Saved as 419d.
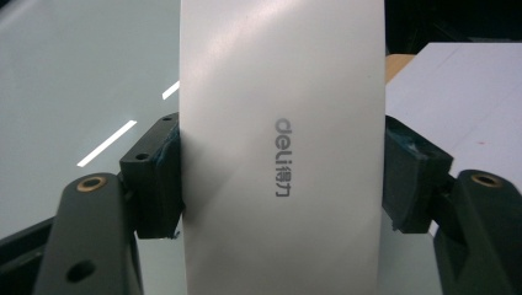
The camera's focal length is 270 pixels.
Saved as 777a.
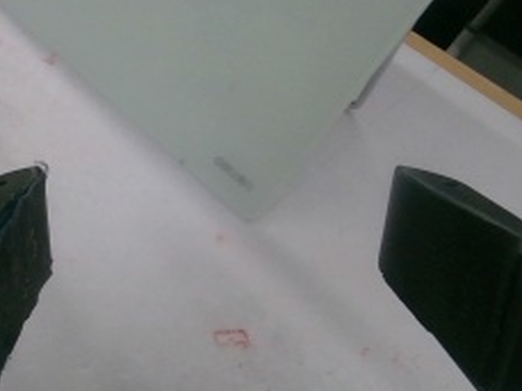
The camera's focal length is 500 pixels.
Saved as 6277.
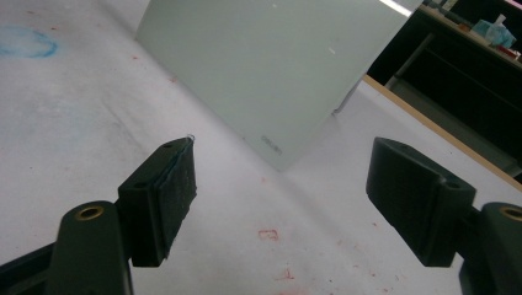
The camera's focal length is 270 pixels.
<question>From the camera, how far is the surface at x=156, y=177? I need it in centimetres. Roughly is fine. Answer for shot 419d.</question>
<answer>Approx. 7 cm.</answer>
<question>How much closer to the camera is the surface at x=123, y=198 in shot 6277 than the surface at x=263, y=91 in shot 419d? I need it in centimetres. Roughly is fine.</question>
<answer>3 cm.</answer>
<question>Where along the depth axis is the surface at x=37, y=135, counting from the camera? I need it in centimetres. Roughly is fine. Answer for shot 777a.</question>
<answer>Approx. 21 cm.</answer>
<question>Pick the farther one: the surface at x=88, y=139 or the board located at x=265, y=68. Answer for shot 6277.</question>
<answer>The board located at x=265, y=68.</answer>
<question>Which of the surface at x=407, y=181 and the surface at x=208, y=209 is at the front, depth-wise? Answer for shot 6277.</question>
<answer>The surface at x=407, y=181.</answer>
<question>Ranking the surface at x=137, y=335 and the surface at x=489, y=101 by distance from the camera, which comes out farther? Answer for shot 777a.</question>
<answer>The surface at x=489, y=101.</answer>
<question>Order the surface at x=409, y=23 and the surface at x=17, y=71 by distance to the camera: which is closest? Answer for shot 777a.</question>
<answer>The surface at x=409, y=23.</answer>
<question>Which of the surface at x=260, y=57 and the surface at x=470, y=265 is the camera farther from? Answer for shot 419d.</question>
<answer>The surface at x=260, y=57.</answer>
